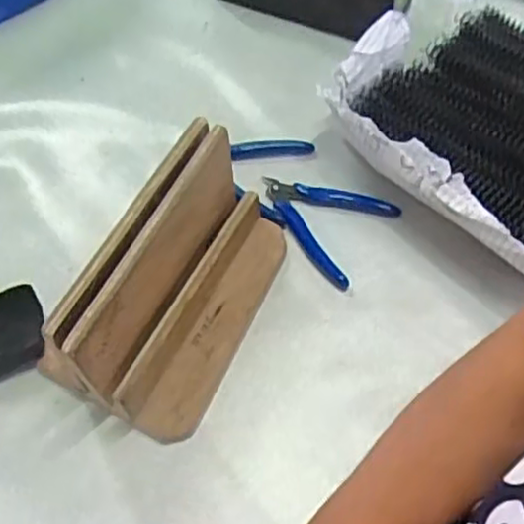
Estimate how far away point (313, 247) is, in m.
0.58
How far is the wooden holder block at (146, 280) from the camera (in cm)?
49.6
